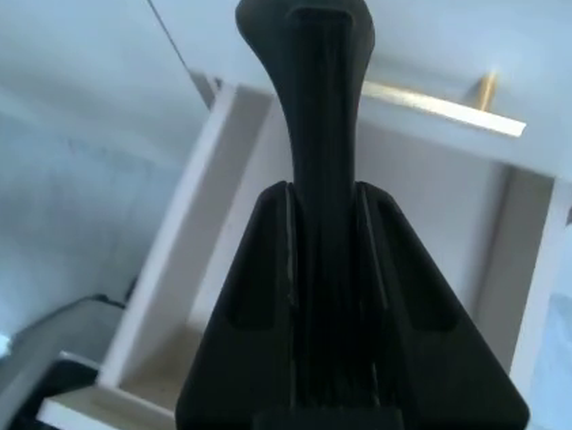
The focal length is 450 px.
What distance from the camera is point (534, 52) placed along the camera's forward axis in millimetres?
214

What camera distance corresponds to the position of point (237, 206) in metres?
0.515

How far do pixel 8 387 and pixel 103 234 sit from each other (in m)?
0.345

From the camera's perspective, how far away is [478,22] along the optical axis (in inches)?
8.15

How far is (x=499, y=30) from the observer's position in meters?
0.209

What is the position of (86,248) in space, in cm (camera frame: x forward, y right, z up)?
(93.1, -41.6, -6.9)

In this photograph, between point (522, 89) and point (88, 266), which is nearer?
point (522, 89)

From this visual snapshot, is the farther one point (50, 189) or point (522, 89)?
point (50, 189)

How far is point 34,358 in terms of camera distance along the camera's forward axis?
26.64 inches

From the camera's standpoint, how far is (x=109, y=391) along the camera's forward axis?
0.390 m

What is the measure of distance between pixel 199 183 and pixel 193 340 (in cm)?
21.7

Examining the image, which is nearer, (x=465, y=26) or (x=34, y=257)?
(x=465, y=26)

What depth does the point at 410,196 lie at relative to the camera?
1.662 ft

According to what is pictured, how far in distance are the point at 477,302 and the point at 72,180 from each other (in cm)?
83.4

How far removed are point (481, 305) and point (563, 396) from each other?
0.456m

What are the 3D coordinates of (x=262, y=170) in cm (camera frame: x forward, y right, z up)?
(51.6, -2.7, 5.2)

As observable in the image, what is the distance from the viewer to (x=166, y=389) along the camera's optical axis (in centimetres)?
44.7

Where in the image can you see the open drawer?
[199,236]
